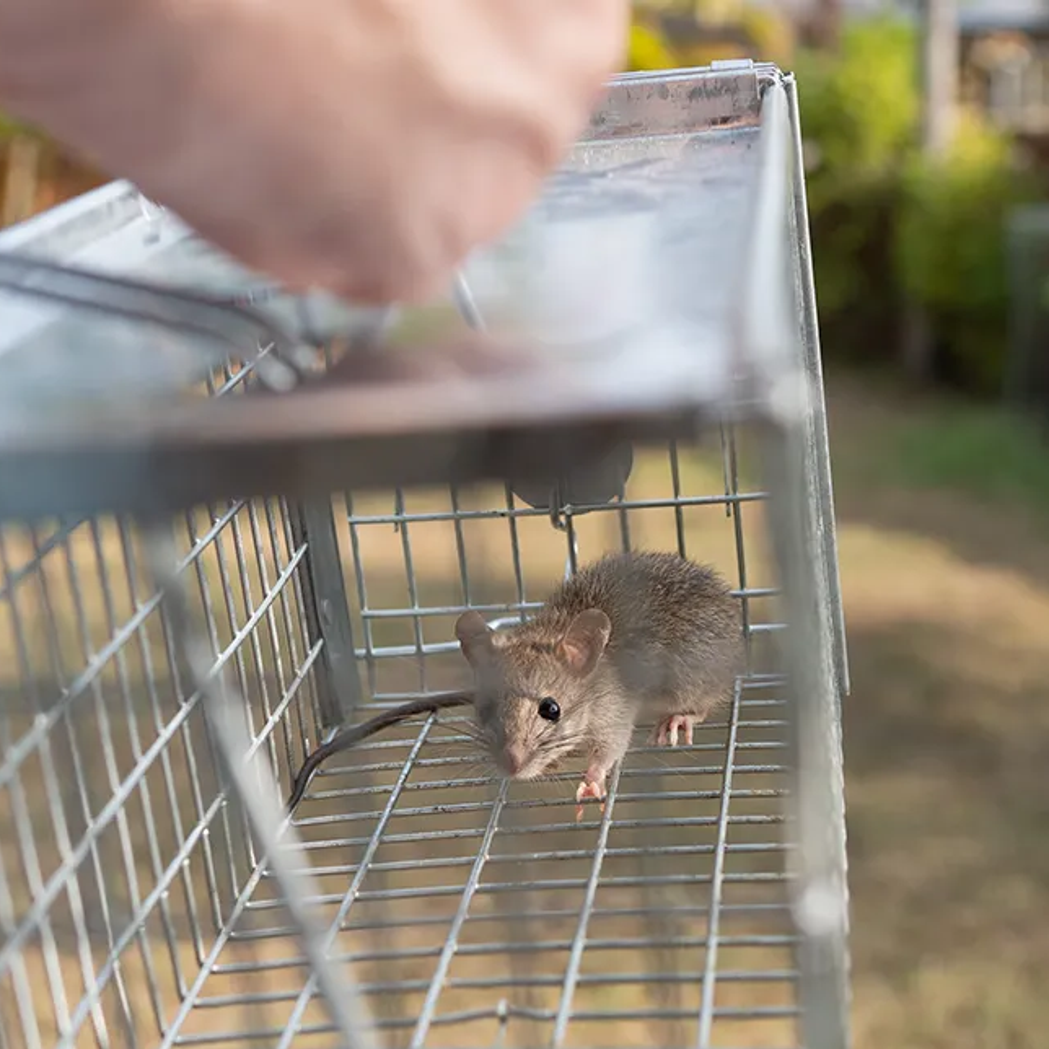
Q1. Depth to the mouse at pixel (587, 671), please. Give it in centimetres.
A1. 76.0 centimetres

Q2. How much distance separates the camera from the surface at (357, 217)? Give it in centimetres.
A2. 49.9 centimetres

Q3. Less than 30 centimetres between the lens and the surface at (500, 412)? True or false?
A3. false

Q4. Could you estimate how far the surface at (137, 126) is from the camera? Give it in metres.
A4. 0.493 metres

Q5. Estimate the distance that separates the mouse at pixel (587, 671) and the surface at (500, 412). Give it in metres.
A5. 0.301 metres

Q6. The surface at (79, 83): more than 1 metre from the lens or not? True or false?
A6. false

